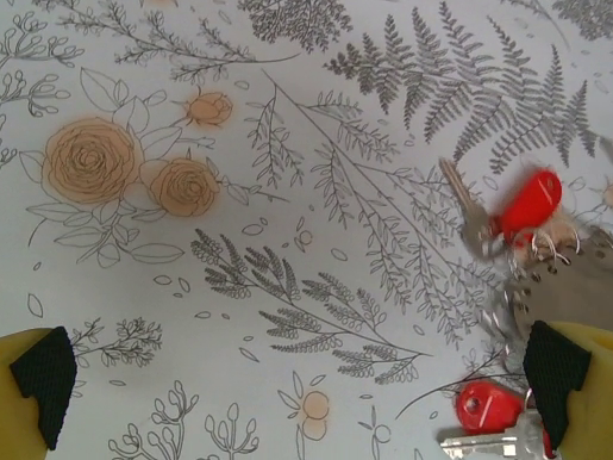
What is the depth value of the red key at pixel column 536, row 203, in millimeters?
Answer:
225 millimeters.
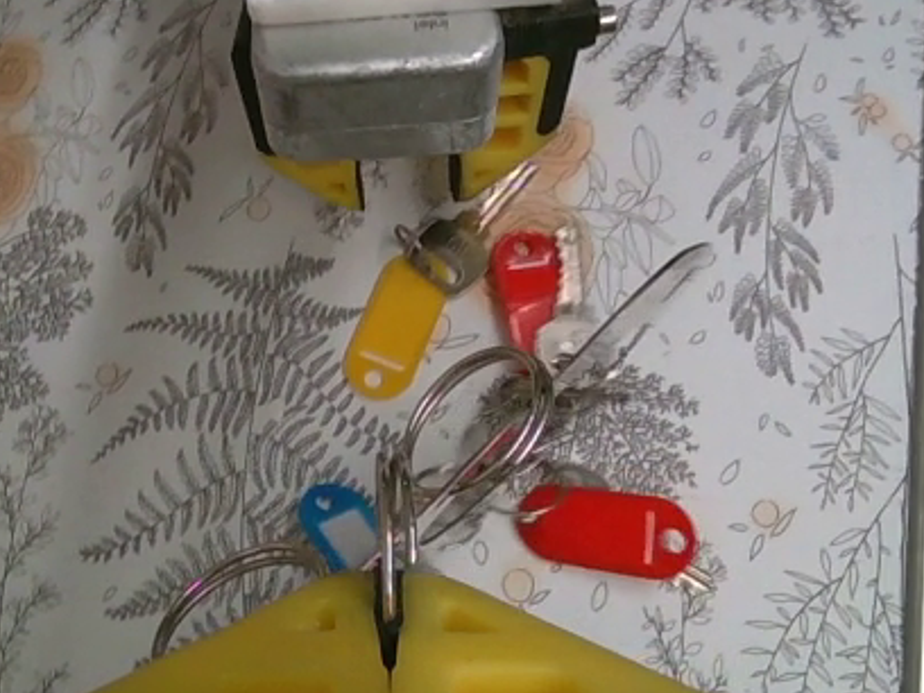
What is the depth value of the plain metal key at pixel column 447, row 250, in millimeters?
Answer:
278 millimeters.
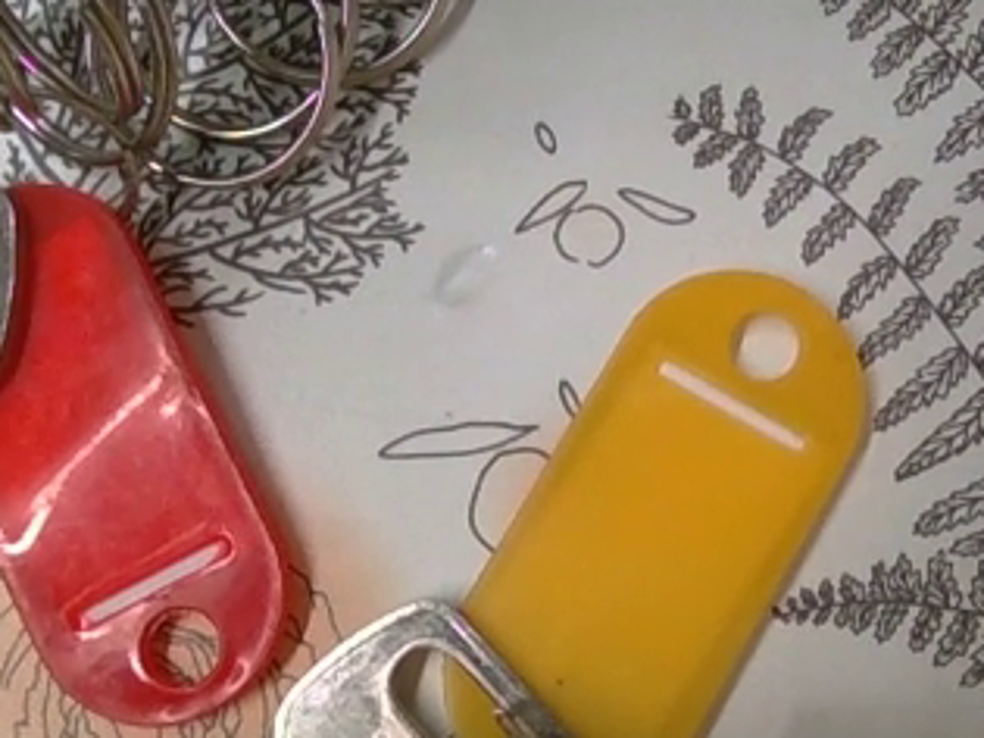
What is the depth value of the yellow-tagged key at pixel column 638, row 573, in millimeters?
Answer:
103 millimeters.
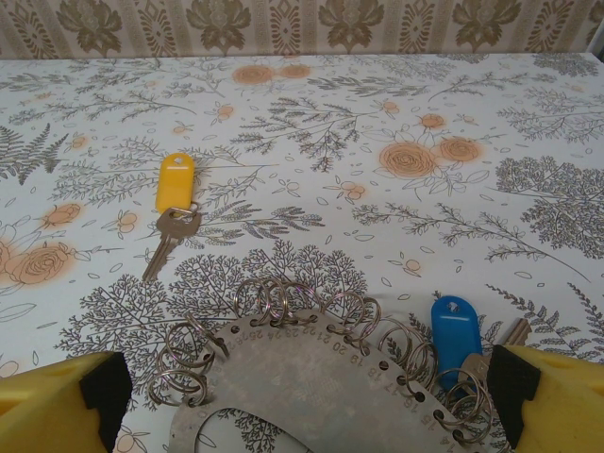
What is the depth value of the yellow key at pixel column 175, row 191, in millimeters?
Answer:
236 millimeters.
